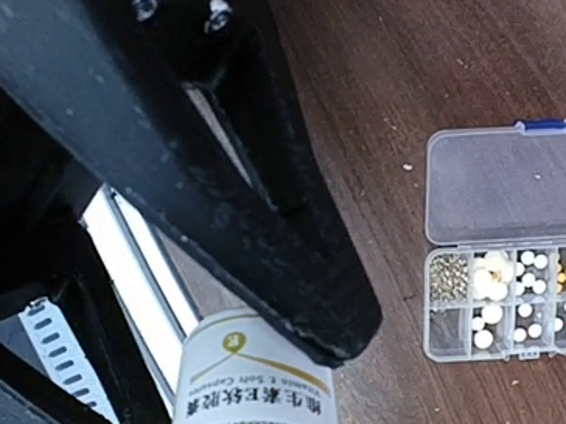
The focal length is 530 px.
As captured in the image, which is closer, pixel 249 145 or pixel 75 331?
pixel 249 145

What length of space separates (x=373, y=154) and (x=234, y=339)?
0.725 feet

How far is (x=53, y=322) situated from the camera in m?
0.34

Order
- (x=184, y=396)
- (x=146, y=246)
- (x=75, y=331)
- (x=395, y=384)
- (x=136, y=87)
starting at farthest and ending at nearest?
(x=146, y=246) → (x=395, y=384) → (x=75, y=331) → (x=184, y=396) → (x=136, y=87)

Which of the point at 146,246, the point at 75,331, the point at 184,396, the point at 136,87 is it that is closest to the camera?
the point at 136,87

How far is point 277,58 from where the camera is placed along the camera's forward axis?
10.0 cm

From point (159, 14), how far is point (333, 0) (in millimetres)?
244

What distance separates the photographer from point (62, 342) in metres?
0.34

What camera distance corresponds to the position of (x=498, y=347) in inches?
11.47

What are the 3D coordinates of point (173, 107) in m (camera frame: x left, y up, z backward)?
(0.014, 0.013, -0.066)

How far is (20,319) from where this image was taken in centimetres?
34.7

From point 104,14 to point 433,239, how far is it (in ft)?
0.85

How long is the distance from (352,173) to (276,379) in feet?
0.74

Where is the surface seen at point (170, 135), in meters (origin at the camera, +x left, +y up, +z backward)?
(0.014, 0.010, -0.065)

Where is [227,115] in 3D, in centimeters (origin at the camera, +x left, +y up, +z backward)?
(1.1, 1.9, -10.4)

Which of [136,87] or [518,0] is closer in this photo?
[136,87]

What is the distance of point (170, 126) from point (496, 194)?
26.2 centimetres

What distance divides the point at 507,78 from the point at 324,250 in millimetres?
250

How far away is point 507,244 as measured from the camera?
0.28 metres

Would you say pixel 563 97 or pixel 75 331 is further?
pixel 563 97

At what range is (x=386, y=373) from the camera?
308 millimetres

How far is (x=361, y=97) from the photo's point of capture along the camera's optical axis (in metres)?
0.30

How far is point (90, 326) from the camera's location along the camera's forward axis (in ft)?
0.44
